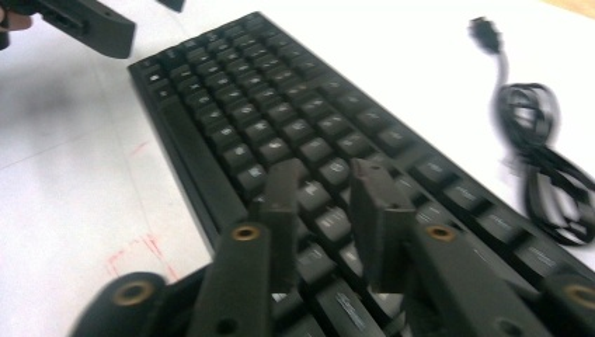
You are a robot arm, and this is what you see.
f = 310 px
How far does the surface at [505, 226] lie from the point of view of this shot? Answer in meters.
Close to 0.134 m.
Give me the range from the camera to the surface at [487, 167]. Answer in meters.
Roughly 0.183 m.
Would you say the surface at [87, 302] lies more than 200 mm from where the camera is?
nope
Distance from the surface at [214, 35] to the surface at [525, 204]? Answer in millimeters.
Around 253 mm, point to point.
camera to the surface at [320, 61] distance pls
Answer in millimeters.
The surface at [320, 61] sits about 224 mm away.
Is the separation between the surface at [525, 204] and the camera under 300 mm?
yep
